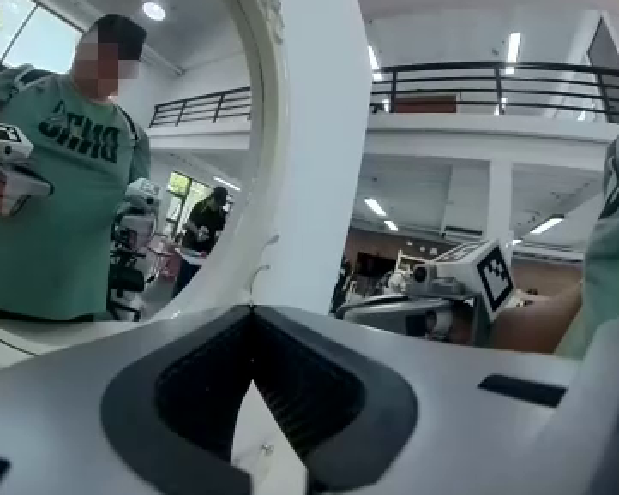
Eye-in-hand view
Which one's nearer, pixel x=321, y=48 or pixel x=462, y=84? pixel x=321, y=48
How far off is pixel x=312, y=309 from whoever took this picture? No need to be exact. 83 centimeters
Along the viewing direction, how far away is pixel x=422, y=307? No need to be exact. 24 centimeters
